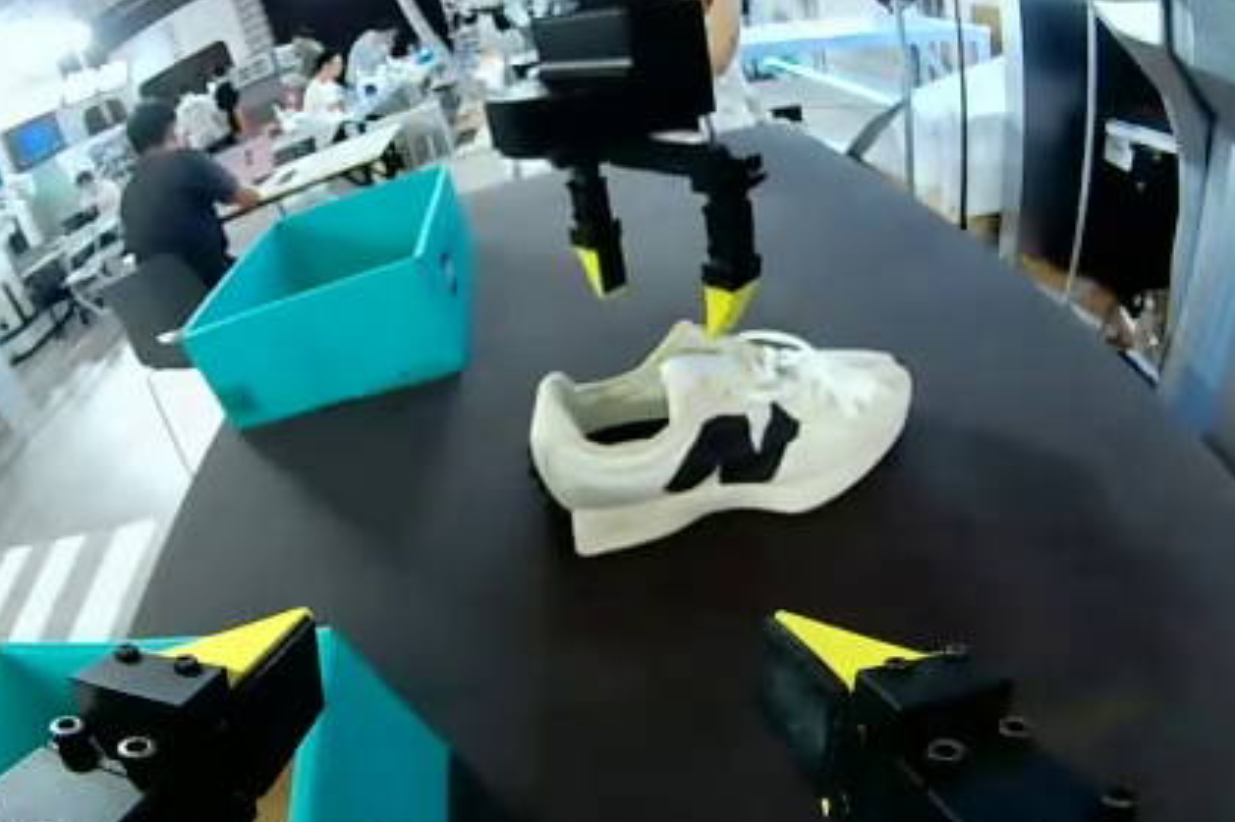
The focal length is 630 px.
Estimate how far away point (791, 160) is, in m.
0.954
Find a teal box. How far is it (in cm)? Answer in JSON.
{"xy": [346, 304], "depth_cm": 60.7}
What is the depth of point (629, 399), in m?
0.441
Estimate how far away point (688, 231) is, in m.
0.814
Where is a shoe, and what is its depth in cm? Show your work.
Location: (770, 422)
Opposite edges: (703, 330), (740, 509)
Span in pixels = √((740 − 703)² + (509 − 330)²) = 183 px
True span ≈ 12.5 cm
Depth = focal length × true span / span in pixels = 630 × 12.5 / 183 = 43.0 cm
